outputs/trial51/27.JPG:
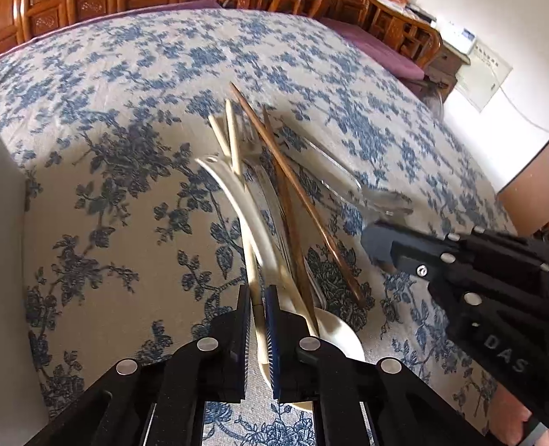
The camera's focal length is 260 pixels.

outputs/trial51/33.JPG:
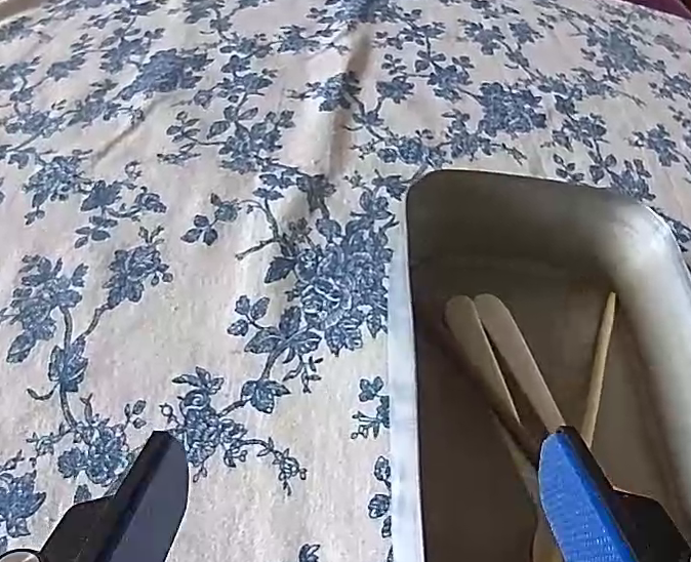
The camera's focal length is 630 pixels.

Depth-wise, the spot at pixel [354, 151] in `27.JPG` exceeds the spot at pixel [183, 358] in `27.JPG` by 17 centimetres.
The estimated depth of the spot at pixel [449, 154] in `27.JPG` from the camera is 31 centimetres.
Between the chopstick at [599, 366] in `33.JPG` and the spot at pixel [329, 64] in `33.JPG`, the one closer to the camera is the chopstick at [599, 366] in `33.JPG`.
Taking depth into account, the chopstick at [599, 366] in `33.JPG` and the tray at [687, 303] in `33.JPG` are 5 centimetres apart.
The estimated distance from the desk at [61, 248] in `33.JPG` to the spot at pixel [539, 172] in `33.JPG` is 27 centimetres.
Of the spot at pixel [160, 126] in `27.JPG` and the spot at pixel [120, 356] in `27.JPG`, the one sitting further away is the spot at pixel [160, 126] in `27.JPG`.
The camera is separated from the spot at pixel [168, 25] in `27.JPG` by 33 centimetres.
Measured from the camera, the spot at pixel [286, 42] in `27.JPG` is 36 centimetres away.
